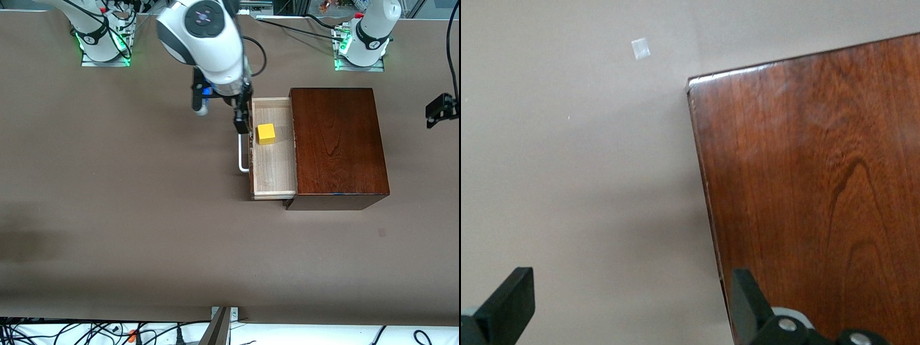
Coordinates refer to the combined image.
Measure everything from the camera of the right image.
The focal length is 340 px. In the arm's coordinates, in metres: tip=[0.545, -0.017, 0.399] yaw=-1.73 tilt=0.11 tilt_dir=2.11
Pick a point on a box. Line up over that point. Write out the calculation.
Box: at (825, 198)
Spot straight below the gripper: (667, 149)
Offset right in the picture ≈ 0.174 m
Offset up in the picture ≈ -0.022 m
Picture right, in the arm's axes = (cos(yaw), sin(yaw)) = (cos(-1.73), sin(-1.73)) = (-0.159, -0.987)
Picture up, in the arm's axes = (-sin(yaw), cos(yaw)) = (0.987, -0.159)
Move = offset right × picture right + offset up × picture up = 0.174 × (-0.159, -0.987) + (-0.022) × (0.987, -0.159) = (-0.049, -0.168) m
Target = tip + move = (0.545, -0.017) + (-0.049, -0.168) = (0.496, -0.185) m
Length of the move = √((-0.049)² + (-0.168)²) = 0.175 m
Already lined up (within 0.02 m)? 0.175 ≥ 0.02, so no
